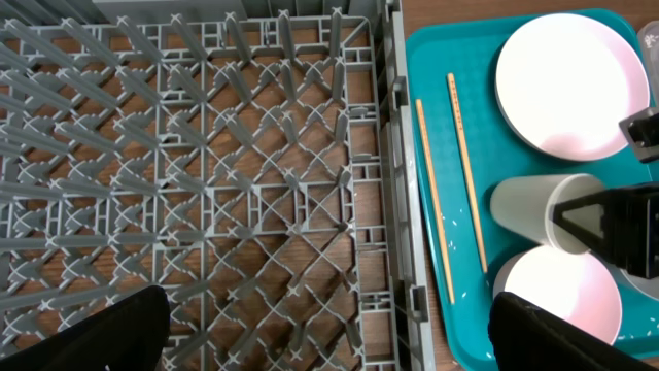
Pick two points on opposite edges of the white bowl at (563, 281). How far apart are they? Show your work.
Real size ≈ 12.2 cm
Edge pixels: (509, 260), (621, 307)
Apparent size = sqrt((621 - 509)^2 + (307 - 260)^2) = 121 px
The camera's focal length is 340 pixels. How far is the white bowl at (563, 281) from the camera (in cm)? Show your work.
Distance from the camera = focal length * real size / apparent size = 340 * 12.2 / 121 = 34.3 cm
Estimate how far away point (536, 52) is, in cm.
42.2
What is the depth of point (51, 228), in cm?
35.9
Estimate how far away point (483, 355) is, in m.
0.37
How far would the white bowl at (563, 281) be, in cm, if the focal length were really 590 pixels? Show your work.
Distance from the camera = focal length * real size / apparent size = 590 * 12.2 / 121 = 59.5 cm
